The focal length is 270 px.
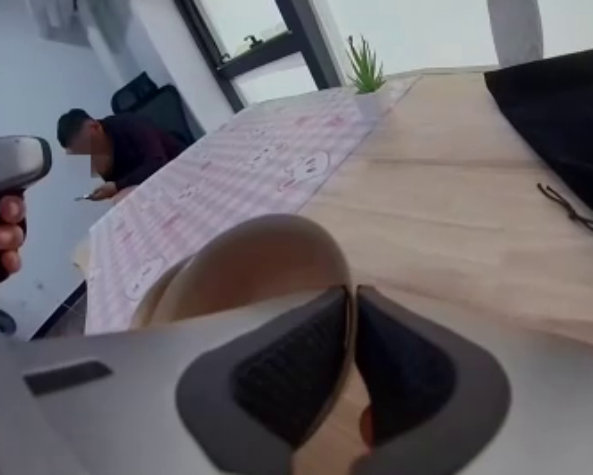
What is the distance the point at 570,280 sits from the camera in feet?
0.410

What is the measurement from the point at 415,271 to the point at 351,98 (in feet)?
1.527

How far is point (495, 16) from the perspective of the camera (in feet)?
0.710

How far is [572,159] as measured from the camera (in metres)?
0.150

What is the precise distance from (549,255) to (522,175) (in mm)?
91

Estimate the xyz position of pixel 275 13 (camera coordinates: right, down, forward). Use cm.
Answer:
(-15.3, -103.3, 99.5)

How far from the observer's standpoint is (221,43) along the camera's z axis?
1.444m

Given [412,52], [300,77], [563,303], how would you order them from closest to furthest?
[563,303] < [412,52] < [300,77]

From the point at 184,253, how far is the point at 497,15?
0.569m

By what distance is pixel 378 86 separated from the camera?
1.214 feet

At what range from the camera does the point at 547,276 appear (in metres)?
0.137

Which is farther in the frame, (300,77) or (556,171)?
(300,77)

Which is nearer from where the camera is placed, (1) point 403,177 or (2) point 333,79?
(1) point 403,177

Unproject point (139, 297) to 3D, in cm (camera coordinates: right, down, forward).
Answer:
(-22.2, 9.4, 38.6)

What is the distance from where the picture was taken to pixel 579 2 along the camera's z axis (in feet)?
0.871

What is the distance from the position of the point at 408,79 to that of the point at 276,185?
0.366 meters

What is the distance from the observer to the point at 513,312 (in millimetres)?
141

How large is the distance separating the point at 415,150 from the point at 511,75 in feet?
0.604

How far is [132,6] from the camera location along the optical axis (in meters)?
1.166

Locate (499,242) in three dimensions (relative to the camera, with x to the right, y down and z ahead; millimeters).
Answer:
(151, 13, 172)

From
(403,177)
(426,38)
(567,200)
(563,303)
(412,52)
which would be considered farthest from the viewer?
(412,52)

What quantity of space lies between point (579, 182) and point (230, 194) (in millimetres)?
472

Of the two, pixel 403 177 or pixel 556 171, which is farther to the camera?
pixel 403 177
